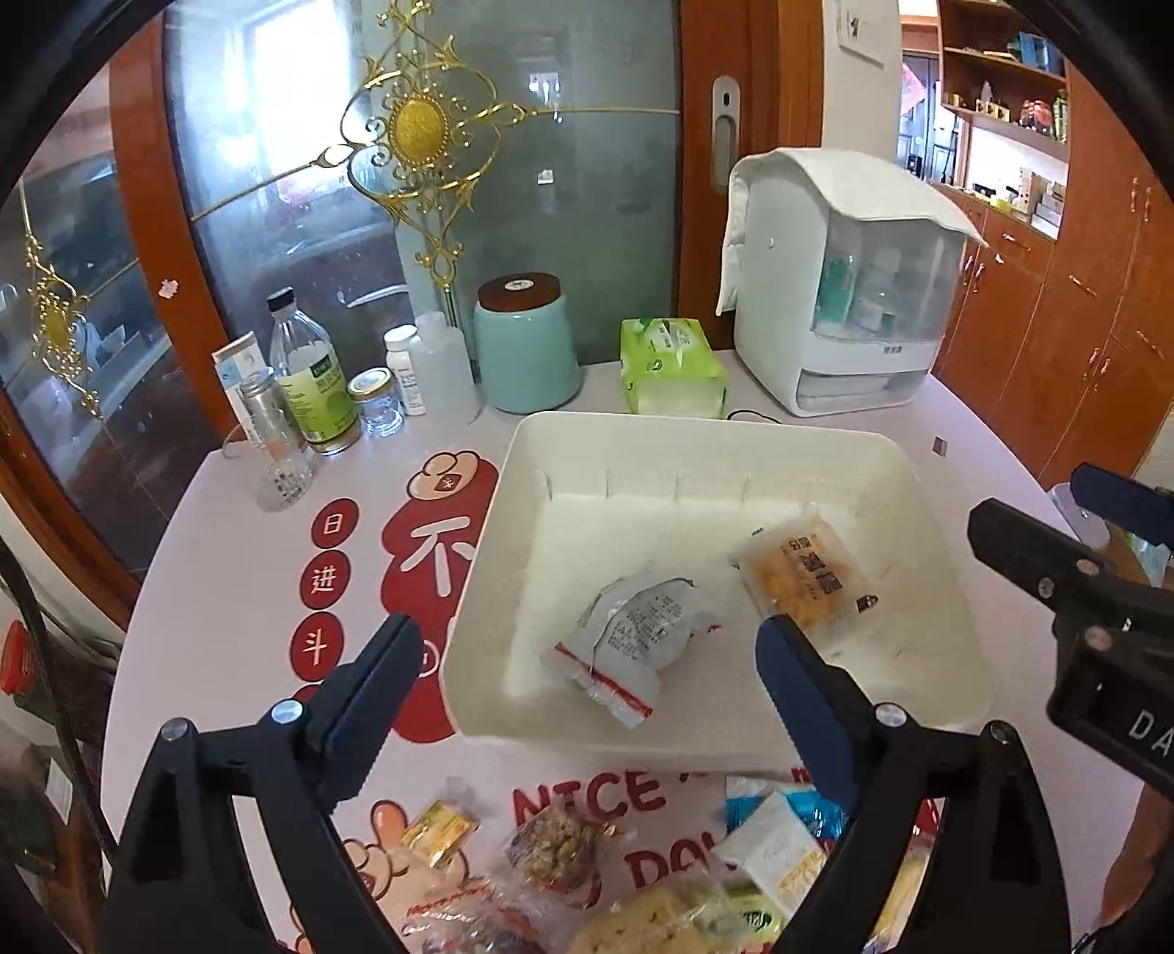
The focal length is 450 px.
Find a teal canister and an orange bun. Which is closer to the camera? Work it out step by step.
Teal canister: at (525, 346), depth ≈ 43.7 cm
Orange bun: at (808, 573), depth ≈ 28.7 cm
Depths: 28.7 < 43.7
Answer: orange bun
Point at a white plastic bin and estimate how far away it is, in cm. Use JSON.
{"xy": [632, 441], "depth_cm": 35.7}
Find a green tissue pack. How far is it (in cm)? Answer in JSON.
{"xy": [672, 368], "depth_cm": 43.5}
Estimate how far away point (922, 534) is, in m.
0.27
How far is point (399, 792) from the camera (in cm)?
23.3
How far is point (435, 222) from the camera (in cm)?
42.5
